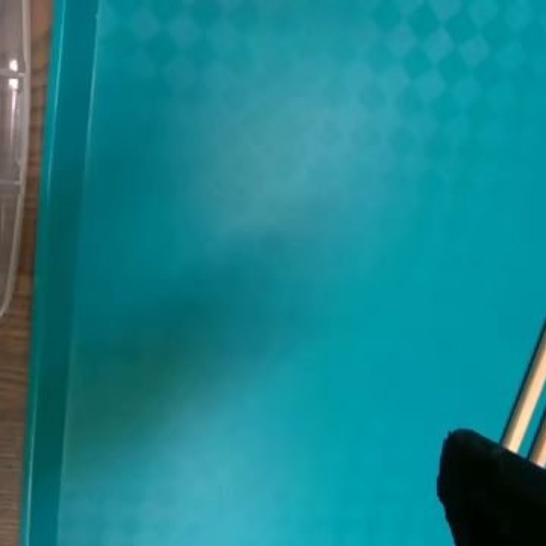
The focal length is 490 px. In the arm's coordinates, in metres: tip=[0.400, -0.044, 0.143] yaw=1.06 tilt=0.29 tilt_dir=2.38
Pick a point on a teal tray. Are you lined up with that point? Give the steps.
Teal tray: pixel (325, 160)
Where the gripper would land: (184, 290)
Offset right in the picture ≈ 0.066 m
Offset up in the picture ≈ 0.062 m
Picture right, in the arm's axes = (cos(yaw), sin(yaw)) = (cos(1.06), sin(1.06)) = (0.489, 0.872)
Picture up, in the arm's axes = (-sin(yaw), cos(yaw)) = (-0.872, 0.489)
Move = offset right × picture right + offset up × picture up = 0.066 × (0.489, 0.872) + 0.062 × (-0.872, 0.489) = (-0.022, 0.088) m
New position = tip + move = (0.400, -0.044) + (-0.022, 0.088) = (0.378, 0.044) m
Distance to move = √((-0.022)² + 0.088²) = 0.091 m
Lined up (within 0.02 m)? 0.091 ≥ 0.02, so no
